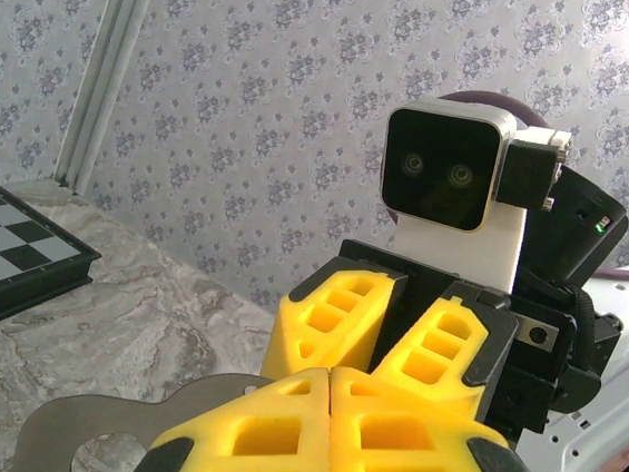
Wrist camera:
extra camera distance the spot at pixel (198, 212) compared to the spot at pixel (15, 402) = 15.8 in
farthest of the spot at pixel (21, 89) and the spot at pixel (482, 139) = the spot at pixel (21, 89)
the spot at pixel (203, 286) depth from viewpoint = 27.2 in
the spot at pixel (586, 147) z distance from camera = 24.6 in
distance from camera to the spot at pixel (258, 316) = 27.2 in
